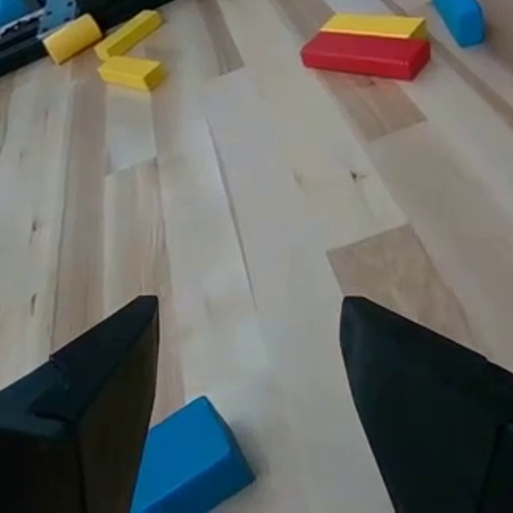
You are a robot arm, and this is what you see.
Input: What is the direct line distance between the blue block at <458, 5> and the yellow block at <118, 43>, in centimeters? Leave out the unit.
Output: 32.9
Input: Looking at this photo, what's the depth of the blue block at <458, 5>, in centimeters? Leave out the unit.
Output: 34.3
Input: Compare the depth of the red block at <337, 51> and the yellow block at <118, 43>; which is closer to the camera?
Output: red block
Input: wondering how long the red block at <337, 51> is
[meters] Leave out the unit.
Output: 0.093
